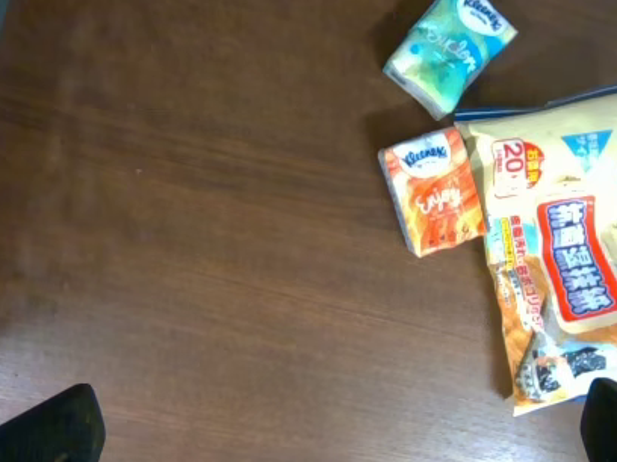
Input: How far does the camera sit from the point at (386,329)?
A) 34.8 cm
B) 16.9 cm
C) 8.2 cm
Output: A
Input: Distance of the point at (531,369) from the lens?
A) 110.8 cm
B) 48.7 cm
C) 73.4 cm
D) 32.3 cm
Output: D
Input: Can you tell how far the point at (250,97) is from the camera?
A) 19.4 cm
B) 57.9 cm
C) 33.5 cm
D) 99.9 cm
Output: C
